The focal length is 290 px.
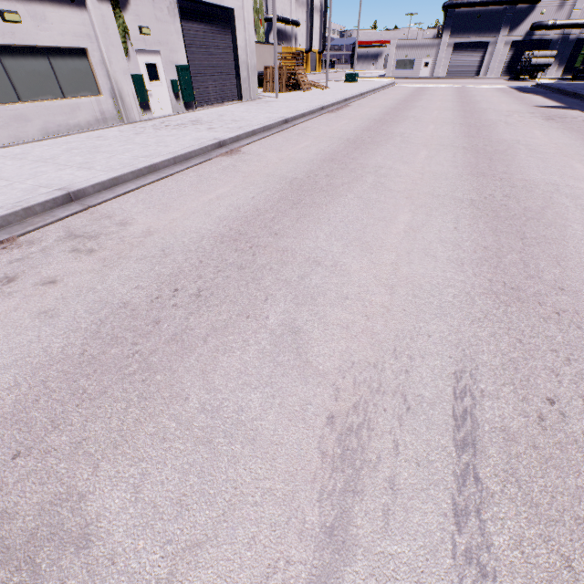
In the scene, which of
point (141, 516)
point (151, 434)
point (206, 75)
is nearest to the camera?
point (141, 516)

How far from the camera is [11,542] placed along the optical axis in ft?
5.45

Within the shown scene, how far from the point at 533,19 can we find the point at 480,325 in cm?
6483

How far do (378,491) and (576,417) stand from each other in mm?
1682

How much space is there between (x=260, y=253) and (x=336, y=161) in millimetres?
5172

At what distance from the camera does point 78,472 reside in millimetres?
1944

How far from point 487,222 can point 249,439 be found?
5102mm

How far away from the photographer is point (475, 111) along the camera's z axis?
15.9 meters

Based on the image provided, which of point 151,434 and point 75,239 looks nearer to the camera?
point 151,434

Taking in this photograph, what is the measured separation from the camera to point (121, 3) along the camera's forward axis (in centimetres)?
1148

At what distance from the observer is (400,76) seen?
170 feet

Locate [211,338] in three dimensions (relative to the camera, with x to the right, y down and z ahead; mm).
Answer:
(-799, 456, 2889)

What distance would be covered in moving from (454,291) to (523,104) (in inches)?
905

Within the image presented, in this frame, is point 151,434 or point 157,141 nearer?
point 151,434

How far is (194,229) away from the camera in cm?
480

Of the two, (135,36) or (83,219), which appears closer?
(83,219)

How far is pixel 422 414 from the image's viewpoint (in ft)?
7.36

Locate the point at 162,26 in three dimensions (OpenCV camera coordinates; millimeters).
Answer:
(-5883, -12078, 13305)

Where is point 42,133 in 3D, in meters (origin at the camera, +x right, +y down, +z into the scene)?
(-8.67, -5.50, 10.14)

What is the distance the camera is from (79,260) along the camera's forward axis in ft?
13.3

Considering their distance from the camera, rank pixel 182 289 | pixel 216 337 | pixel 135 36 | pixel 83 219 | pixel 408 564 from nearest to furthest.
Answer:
pixel 408 564 → pixel 216 337 → pixel 182 289 → pixel 83 219 → pixel 135 36

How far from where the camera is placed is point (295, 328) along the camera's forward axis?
118 inches

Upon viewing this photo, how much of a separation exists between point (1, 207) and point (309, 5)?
93822 mm
